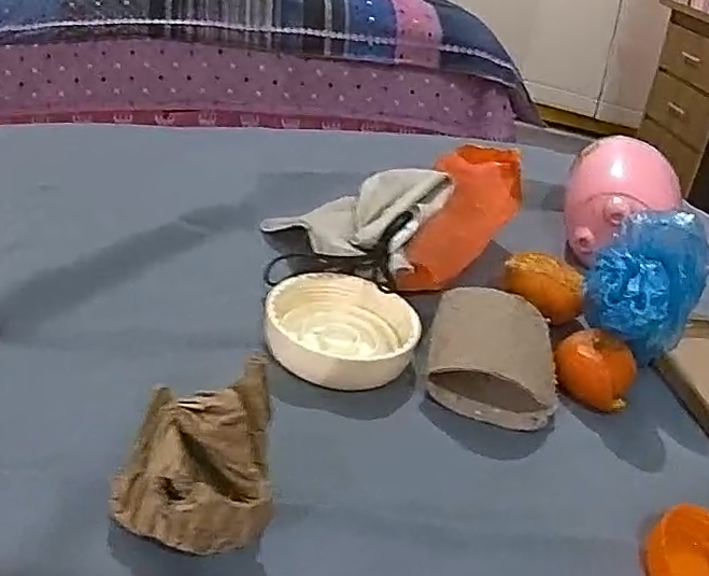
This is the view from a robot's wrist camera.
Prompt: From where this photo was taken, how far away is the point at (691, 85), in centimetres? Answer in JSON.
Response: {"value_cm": 204.8}

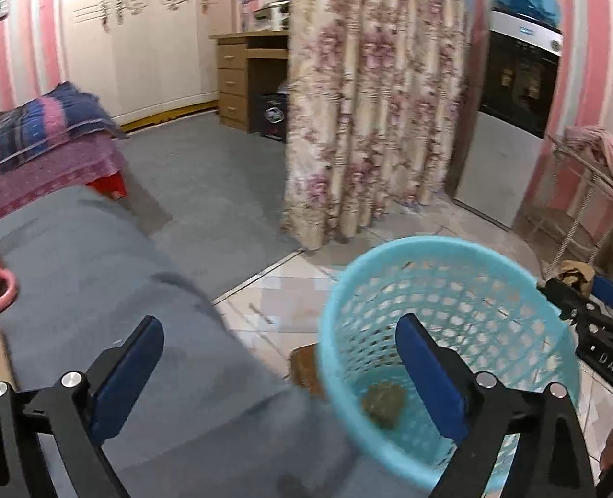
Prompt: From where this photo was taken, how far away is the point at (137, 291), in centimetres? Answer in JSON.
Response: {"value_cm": 21.5}

